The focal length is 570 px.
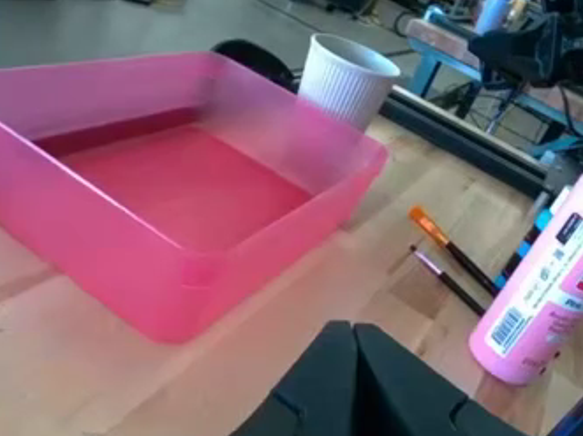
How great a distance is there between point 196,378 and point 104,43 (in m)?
3.280

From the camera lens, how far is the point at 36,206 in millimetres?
294

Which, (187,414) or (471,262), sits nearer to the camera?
(187,414)

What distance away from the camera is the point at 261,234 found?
0.949 ft

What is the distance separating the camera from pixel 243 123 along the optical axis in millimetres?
509

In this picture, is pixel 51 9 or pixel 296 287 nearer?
pixel 296 287

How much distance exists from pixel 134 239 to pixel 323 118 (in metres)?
0.249

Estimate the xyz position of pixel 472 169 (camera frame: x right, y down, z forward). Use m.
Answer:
(0.227, -0.060, 0.717)

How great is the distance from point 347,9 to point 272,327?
5.638 meters

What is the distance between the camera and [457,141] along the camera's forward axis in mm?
745

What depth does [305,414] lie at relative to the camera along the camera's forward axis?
68mm

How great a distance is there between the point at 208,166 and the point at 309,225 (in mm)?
138

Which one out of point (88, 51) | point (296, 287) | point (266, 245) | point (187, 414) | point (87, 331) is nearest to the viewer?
point (187, 414)

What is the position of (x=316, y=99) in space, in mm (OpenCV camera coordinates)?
(21, -100, 493)

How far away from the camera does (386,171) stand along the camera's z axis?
60.7 centimetres

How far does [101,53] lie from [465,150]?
276.0 cm

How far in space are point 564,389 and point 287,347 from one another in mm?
204

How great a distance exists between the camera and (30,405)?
0.235 meters

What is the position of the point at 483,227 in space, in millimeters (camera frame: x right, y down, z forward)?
(192, 10, 569)

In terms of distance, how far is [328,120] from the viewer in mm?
471

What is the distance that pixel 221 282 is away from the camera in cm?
27.7

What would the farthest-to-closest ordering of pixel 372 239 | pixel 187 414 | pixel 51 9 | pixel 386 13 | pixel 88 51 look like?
1. pixel 386 13
2. pixel 51 9
3. pixel 88 51
4. pixel 372 239
5. pixel 187 414

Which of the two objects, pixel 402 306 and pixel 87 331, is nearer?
pixel 87 331
